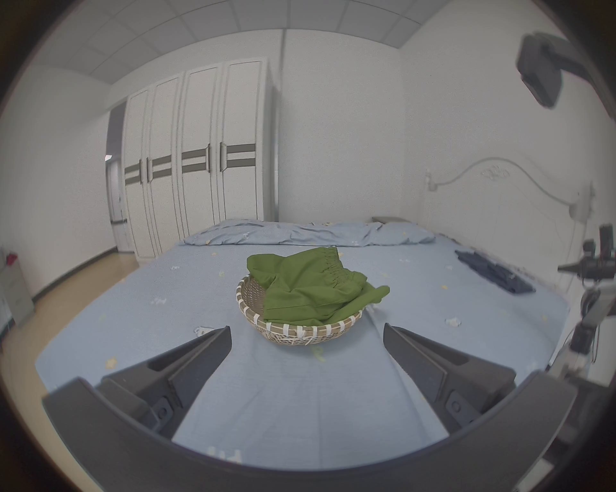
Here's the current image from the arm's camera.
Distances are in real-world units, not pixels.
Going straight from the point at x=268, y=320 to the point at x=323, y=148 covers 1.901 m.
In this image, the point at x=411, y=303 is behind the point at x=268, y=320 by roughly 0.169 m.
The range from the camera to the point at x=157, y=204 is 1.249 m.
